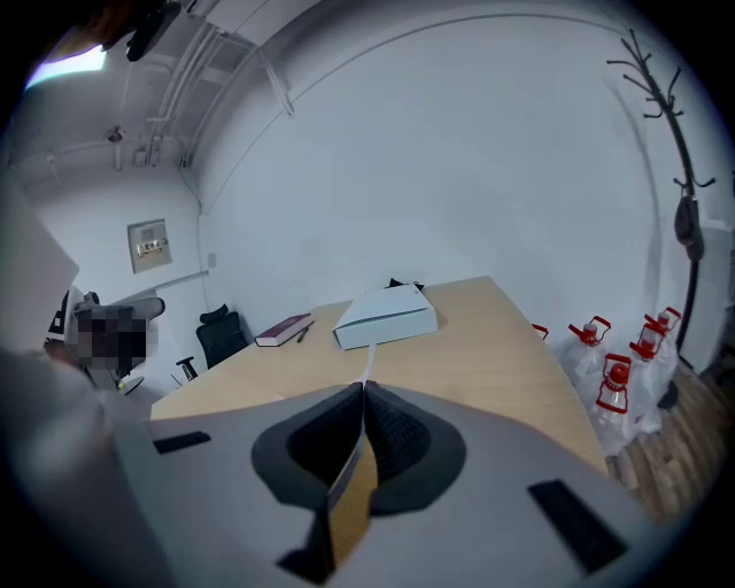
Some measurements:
What depth would a depth sensor at the camera report for the spot at pixel [277, 285]?
A. 1.88 m B. 1.25 m C. 2.83 m
-> B. 1.25 m
Where along the depth axis is the spot at pixel [416, 253], counting from the camera?
A. 3.95 m B. 0.76 m C. 1.31 m D. 2.28 m
-> B. 0.76 m
Check whether the distance from the camera to the spot at pixel [451, 294] exceeds 0.9 m.
A. No B. Yes
-> A. No
Range to the spot at pixel [210, 277]?
A. 2.67 m B. 1.64 m
-> B. 1.64 m
i need the depth for the spot at pixel [253, 209]
A. 1.12 m B. 0.64 m
-> A. 1.12 m
Guess how far the spot at pixel [270, 276] is from the lens.
A. 0.31 m B. 1.25 m C. 0.62 m D. 0.16 m
-> B. 1.25 m
